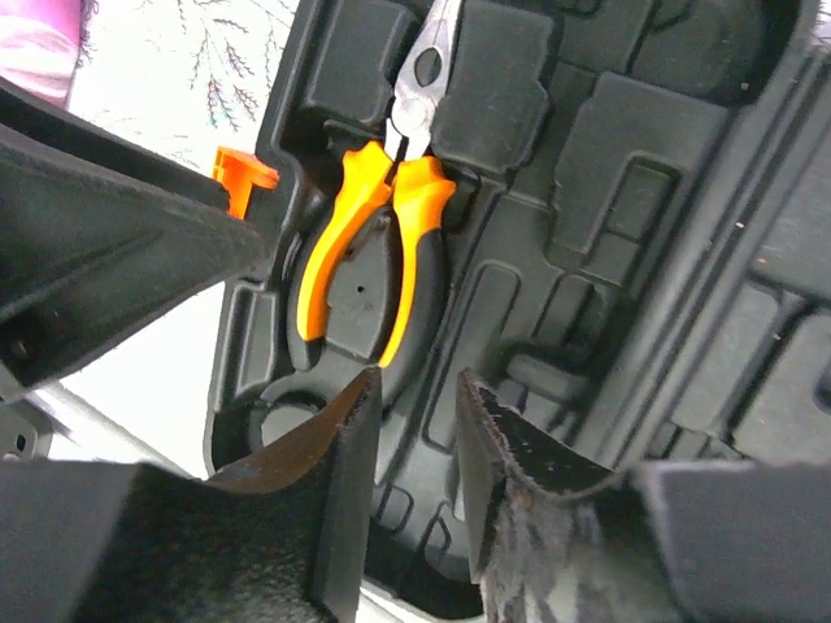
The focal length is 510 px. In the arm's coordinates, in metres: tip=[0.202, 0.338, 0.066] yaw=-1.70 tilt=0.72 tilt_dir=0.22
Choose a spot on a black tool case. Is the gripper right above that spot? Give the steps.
Black tool case: pixel (632, 148)
Going straight down, the gripper lands at: (451, 346)
Gap right in the image ≈ 0.058 m
Gap up in the image ≈ 0.067 m
Image right, in the arm's axes = (cos(yaw), sin(yaw)) = (cos(-1.70), sin(-1.70)) = (-0.129, -0.992)
Image up, in the arm's axes = (-sin(yaw), cos(yaw)) = (0.992, -0.129)
Move = gap right × image right + gap up × image up = 0.058 × (-0.129, -0.992) + 0.067 × (0.992, -0.129) = (0.059, -0.066) m
New position = tip + move = (0.202, 0.338) + (0.059, -0.066) = (0.261, 0.272) m
Length of the move = √(0.059² + (-0.066)²) = 0.089 m
Lined up (within 0.02 m)? 0.089 ≥ 0.02, so no
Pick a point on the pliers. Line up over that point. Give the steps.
Pliers: pixel (396, 169)
Going straight down, the gripper lands at: (451, 346)
Gap right in the image ≈ -0.019 m
Gap up in the image ≈ 0.063 m
Image right, in the arm's axes = (cos(yaw), sin(yaw)) = (cos(-1.70), sin(-1.70)) = (-0.129, -0.992)
Image up, in the arm's axes = (-sin(yaw), cos(yaw)) = (0.992, -0.129)
Move = gap right × image right + gap up × image up = -0.019 × (-0.129, -0.992) + 0.063 × (0.992, -0.129) = (0.065, 0.011) m
New position = tip + move = (0.202, 0.338) + (0.065, 0.011) = (0.267, 0.349) m
Length of the move = √(0.065² + 0.011²) = 0.066 m
Already lined up (within 0.02 m)? 0.066 ≥ 0.02, so no
